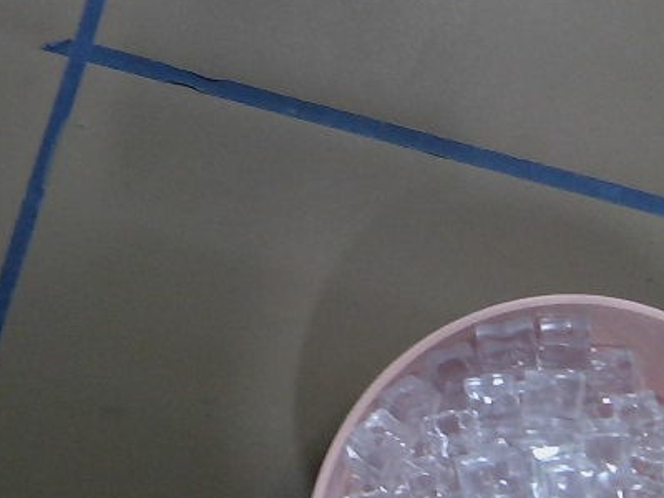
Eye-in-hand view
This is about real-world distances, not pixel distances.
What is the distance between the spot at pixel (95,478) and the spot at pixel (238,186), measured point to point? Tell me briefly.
Somewhere around 0.163 m.
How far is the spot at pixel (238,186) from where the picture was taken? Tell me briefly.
Estimated at 0.390 m.
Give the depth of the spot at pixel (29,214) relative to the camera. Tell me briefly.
Looks like 0.381 m.
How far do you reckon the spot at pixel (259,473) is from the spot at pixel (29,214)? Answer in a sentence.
I get 0.175 m.
